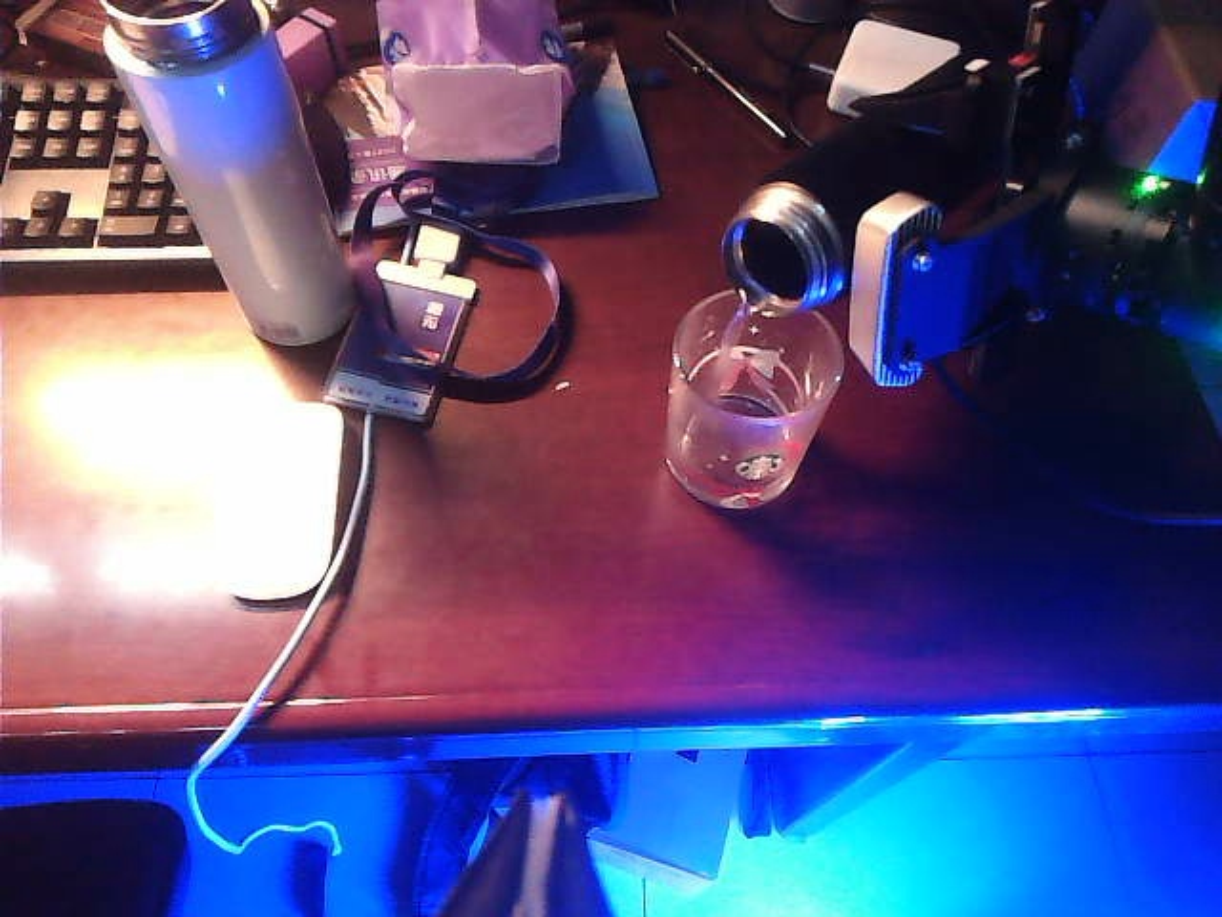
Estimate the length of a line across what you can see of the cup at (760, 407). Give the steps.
Real size ≈ 7.2 cm
Opposite edges: (670, 383), (819, 423)
Size in the image = √((819 - 670)² + (423 - 383)²) = 154 px
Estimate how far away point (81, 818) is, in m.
0.653
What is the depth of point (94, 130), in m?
0.538
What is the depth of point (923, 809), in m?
1.157
